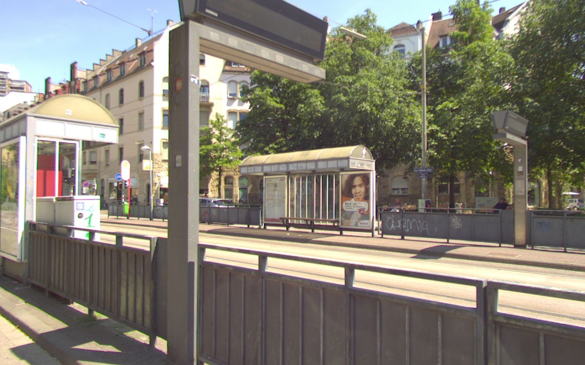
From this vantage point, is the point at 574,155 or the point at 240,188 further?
the point at 240,188

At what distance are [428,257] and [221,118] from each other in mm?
34558

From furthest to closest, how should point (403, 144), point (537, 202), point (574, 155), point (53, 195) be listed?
point (537, 202) > point (403, 144) > point (574, 155) > point (53, 195)

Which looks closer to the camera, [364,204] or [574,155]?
[364,204]

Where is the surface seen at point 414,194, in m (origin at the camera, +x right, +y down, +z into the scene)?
(12.55, 1.17, 42.33)

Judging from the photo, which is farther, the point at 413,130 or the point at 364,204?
the point at 413,130

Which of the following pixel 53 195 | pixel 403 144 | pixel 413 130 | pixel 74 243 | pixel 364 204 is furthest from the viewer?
pixel 403 144

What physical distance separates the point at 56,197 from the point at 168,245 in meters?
7.53

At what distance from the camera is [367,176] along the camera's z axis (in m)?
13.5

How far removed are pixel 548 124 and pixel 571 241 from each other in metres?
8.73

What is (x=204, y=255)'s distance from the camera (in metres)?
10.6

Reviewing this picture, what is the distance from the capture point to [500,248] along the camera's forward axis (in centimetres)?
1034

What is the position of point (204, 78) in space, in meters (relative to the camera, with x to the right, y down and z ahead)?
(-0.71, -0.82, 3.35)

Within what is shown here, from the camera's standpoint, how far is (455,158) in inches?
1049

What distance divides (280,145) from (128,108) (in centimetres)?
2729

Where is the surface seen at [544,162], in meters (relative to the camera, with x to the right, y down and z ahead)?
(11.72, -0.93, 18.96)

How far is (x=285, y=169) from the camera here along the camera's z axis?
47.0 feet

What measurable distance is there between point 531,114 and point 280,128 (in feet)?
57.9

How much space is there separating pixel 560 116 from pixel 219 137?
3496 centimetres

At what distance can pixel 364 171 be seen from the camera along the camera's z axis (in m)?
13.6

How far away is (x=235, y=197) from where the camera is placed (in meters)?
45.7

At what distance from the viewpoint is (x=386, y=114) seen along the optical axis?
22904 millimetres

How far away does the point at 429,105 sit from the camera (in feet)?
91.9
